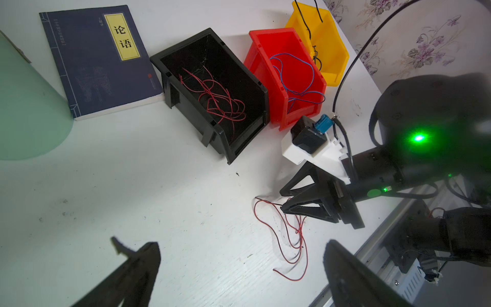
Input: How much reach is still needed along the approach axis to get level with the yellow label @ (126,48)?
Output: 28.4 centimetres
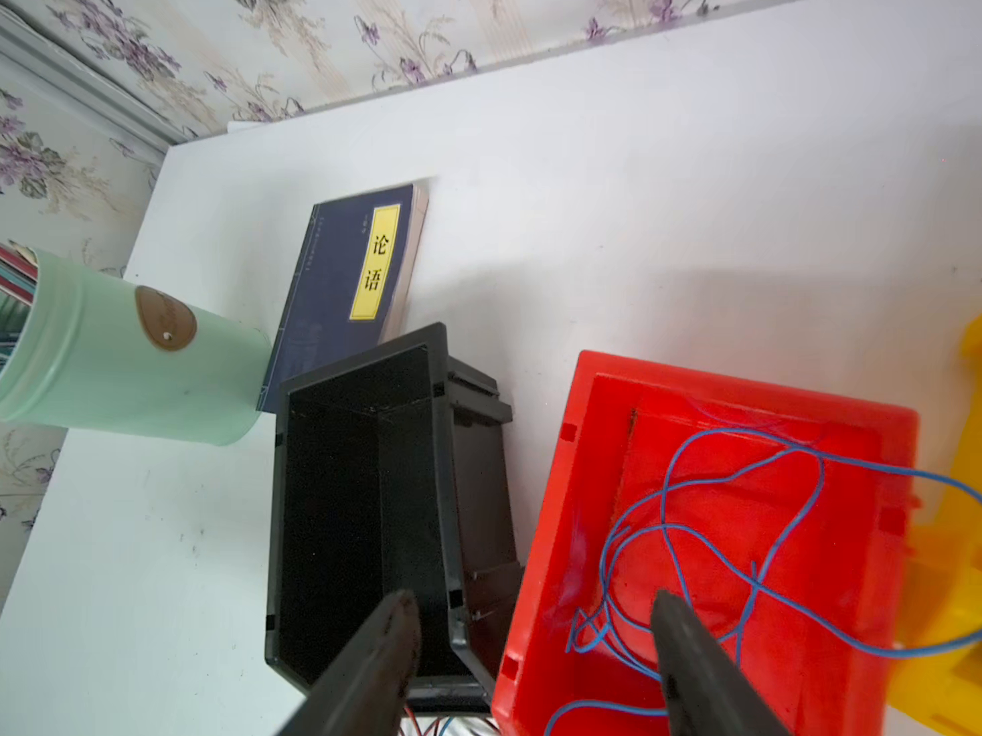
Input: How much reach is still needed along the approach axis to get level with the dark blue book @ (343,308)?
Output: 28.4 centimetres
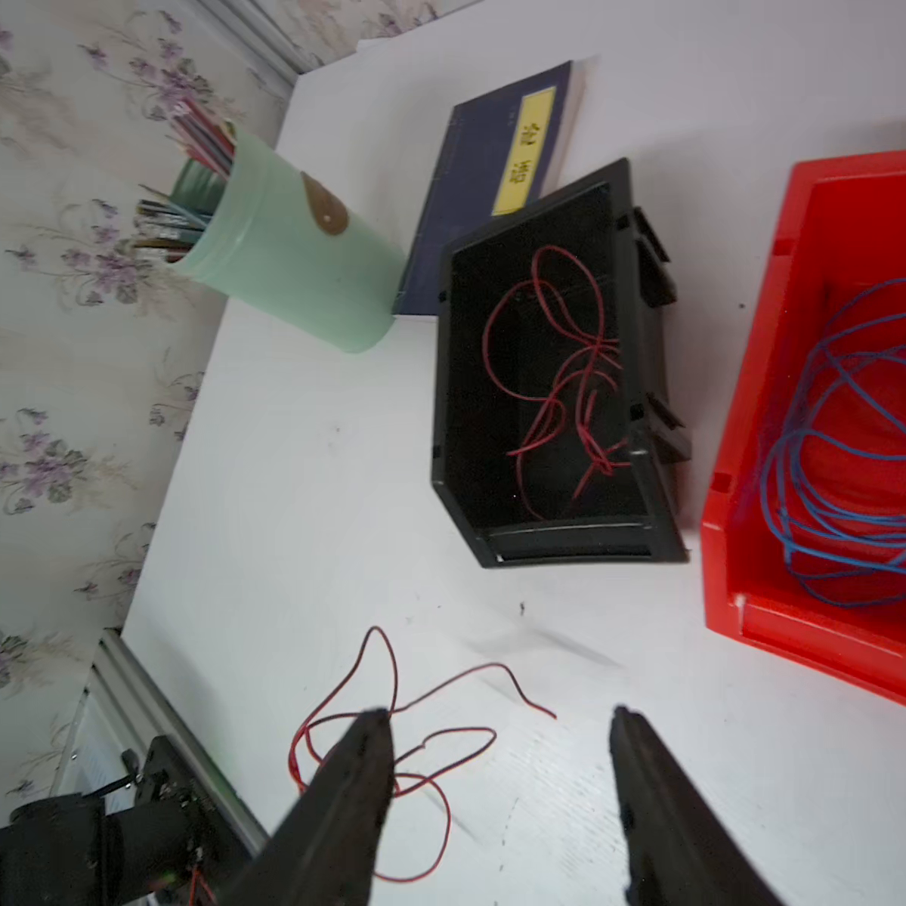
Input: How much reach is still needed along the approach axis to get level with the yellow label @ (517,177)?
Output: 36.5 centimetres
